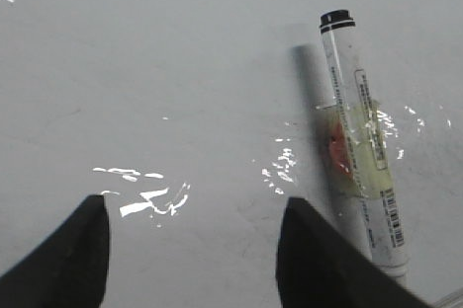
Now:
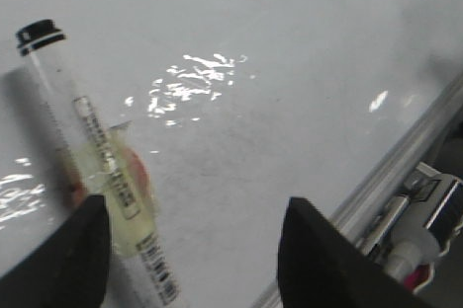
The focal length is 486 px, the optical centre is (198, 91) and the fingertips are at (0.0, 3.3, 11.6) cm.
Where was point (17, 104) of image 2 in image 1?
[301, 69]
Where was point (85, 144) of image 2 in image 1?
[357, 104]
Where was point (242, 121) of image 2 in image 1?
[457, 143]
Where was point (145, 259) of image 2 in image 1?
[385, 205]
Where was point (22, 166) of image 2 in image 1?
[296, 113]
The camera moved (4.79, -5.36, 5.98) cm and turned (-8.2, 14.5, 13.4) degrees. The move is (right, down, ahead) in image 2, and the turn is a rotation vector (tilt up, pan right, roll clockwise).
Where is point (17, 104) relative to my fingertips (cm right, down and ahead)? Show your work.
Match in image 1: (301, 69)
Lens distortion: small
Corrected for the turn = (301, 69) rotated by (8.2, -14.5, -13.4) degrees = (162, -9)
Disparity in x = 162 − 17 = 145 px
Pixels from centre = 162 − 198 = -36 px
Depth = (focal length × move right − pixels from centre × move ahead) / disparity = (486 × 4.79 − (-36) × 5.98) / 145 = (2327.94 − (-215.28)) / 145 = 2543.22 / 145 = 17.5 cm
Right of the camera = (x − centre x) × depth / focal length = (17 − 198) × 17.5 / 486 = -6.5 cm
Down from the camera = (y − centre y) × depth / focal length = (104 − 91) × 17.5 / 486 = 0.5 cm
From the fingertips = (right, down, depth) − fingertips = (-6.5, 0.5, 17.5) − (0.0, 3.3, 11.6) = (-6.5, -2.8, 5.9) cm
Is that point where the fingertips would close? no
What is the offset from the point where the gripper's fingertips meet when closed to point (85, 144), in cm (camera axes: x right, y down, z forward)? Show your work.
Match in image 1: (357, 104)
Lens distortion: small
Corrected for the turn = (357, 104) rotated by (8.2, -14.5, -13.4) degrees = (221, 14)
Disparity in x = 221 − 85 = 136 px
Pixels from centre = 221 − 198 = 23 px
Depth = (focal length × move right − pixels from centre × move ahead) / disparity = (486 × 4.79 − 23 × 5.98) / 136 = (2327.94 − 137.54) / 136 = 2190.4 / 136 = 16.1 cm
Right of the camera = (x − centre x) × depth / focal length = (85 − 198) × 16.1 / 486 = -3.7 cm
Down from the camera = (y − centre y) × depth / focal length = (144 − 91) × 16.1 / 486 = 1.8 cm
From the fingertips = (right, down, depth) − fingertips = (-3.7, 1.8, 16.1) − (0.0, 3.3, 11.6) = (-3.7, -1.5, 4.5) cm
Is that point where the fingertips would close? no
